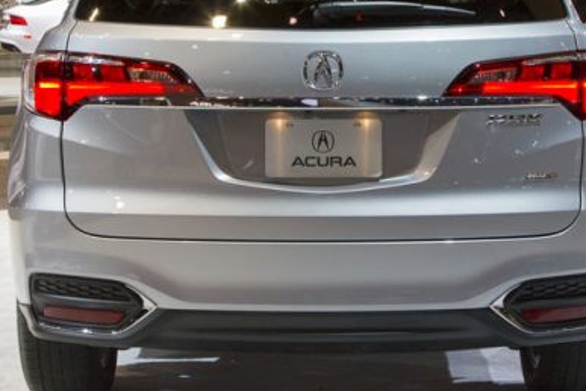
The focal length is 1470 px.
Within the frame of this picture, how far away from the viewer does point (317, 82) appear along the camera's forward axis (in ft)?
12.6

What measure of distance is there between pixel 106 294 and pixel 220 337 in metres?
0.33

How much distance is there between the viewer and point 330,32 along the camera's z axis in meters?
3.89

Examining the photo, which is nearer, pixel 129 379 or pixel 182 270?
pixel 182 270

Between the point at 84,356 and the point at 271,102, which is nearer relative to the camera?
the point at 271,102

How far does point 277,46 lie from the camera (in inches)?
152

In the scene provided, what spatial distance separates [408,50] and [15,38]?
66.0 ft

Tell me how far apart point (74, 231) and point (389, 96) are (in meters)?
0.91

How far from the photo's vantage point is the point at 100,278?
3.95 meters

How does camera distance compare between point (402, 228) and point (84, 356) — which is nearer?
point (402, 228)

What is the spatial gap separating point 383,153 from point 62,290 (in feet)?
3.13

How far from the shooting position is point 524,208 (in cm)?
389

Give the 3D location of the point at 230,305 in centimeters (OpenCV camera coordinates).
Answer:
(-16, 29, 388)

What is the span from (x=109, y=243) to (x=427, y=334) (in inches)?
34.5

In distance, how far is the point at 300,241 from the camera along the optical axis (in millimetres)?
3825

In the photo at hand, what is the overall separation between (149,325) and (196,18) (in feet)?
2.73

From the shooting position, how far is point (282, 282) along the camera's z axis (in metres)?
3.84

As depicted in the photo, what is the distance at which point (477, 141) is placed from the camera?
12.7ft

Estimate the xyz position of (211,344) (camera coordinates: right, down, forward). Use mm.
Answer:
(-218, 398, 3948)

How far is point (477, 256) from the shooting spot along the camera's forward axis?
3.86m

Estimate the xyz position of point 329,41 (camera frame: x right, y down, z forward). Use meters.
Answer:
(0.10, -0.40, 3.87)
